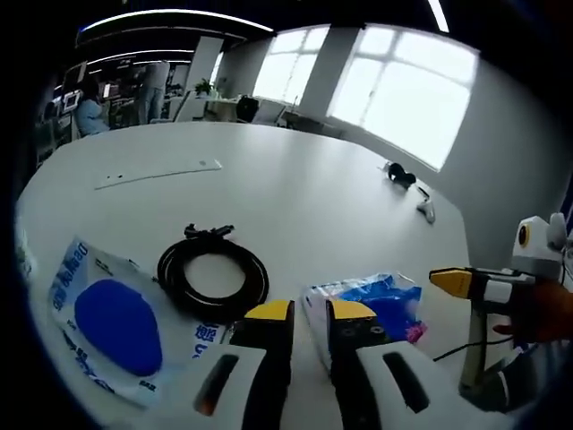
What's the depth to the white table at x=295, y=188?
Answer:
~398 millimetres
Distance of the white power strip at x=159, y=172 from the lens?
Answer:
~287 millimetres
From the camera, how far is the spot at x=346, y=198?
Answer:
~442 millimetres
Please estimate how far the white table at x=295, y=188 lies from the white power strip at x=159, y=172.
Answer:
~294 millimetres
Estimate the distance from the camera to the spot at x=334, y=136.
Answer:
~2287 millimetres
